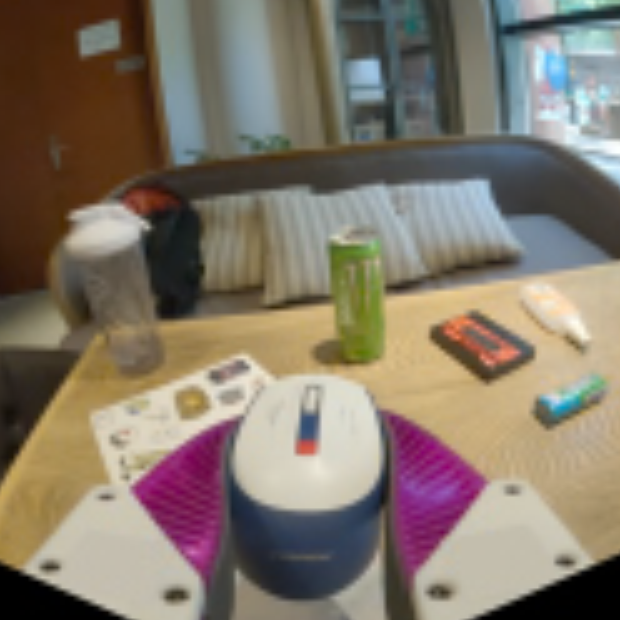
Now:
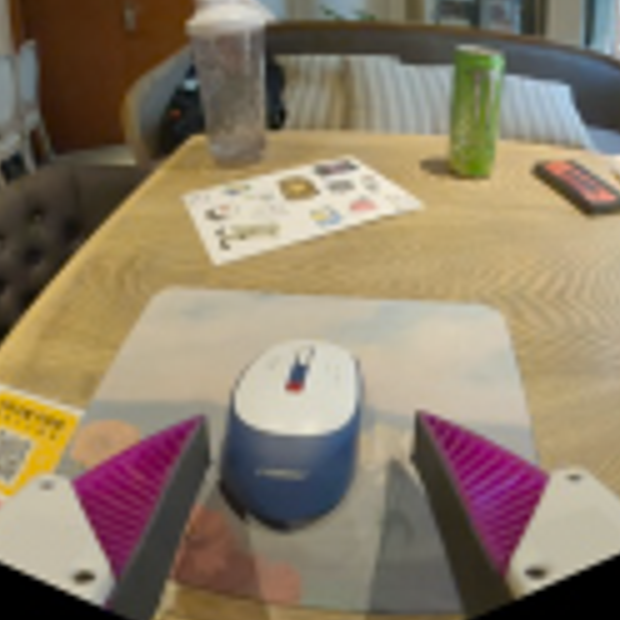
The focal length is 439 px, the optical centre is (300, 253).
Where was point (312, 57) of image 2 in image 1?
[226, 198]
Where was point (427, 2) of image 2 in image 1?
[340, 111]
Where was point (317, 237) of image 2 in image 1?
hidden
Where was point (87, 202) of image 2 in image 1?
[19, 388]
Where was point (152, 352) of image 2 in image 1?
hidden
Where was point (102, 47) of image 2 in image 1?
[32, 187]
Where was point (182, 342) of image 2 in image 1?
hidden
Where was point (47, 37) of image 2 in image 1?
out of view
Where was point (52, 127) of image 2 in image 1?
out of view
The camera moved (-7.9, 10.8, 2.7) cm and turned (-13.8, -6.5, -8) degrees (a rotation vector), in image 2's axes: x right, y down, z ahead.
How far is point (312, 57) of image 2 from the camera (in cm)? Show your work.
Match in image 1: (226, 198)
Lens distortion: too large to triangulate
Depth by eye ≈ 141.0 cm
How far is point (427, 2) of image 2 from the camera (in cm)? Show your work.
Match in image 1: (340, 111)
Lens distortion: too large to triangulate
Depth by eye ≈ 213.5 cm
